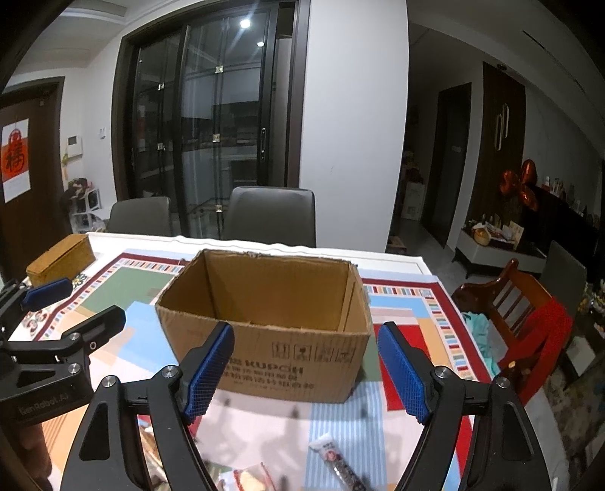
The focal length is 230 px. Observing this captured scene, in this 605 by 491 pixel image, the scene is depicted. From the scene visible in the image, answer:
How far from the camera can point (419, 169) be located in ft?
10.309

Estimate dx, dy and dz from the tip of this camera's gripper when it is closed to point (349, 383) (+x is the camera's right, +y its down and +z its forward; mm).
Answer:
(50, 109, 116)

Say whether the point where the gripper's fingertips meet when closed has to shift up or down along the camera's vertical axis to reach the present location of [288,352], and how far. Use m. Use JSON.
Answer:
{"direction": "down", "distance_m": 0.054}

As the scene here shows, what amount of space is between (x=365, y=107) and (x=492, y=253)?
1792 millimetres

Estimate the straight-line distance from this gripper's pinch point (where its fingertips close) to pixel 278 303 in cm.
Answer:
24.7

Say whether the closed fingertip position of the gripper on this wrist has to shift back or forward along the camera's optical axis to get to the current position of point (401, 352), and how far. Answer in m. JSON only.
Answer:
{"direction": "back", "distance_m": 0.041}

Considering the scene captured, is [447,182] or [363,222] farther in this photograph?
[447,182]

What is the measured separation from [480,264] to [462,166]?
1.138m

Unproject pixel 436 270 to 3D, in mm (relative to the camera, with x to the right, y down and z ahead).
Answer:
(1288, 98, 2044)

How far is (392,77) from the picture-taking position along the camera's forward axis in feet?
3.122

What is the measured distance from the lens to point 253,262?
1.110ft

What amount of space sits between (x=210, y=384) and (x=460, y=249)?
2601 mm

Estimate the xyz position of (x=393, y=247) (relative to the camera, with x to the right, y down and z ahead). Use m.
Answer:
(0.737, -0.107, 1.867)

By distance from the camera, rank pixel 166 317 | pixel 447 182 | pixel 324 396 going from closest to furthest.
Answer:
pixel 166 317 < pixel 324 396 < pixel 447 182

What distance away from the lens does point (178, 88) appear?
111.7cm

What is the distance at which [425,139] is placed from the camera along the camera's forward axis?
289.8cm

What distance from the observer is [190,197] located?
1566 millimetres

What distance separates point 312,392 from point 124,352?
335mm

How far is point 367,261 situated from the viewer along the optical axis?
0.644 m

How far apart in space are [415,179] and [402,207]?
1.591ft

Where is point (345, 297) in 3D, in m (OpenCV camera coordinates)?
(0.060, 0.056, 0.349)

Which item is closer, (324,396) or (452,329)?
(324,396)

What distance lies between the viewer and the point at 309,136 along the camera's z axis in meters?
1.189

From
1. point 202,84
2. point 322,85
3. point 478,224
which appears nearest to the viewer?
point 322,85

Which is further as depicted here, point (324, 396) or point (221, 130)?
point (221, 130)

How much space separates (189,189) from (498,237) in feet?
9.104

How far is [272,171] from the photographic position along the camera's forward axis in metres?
1.412
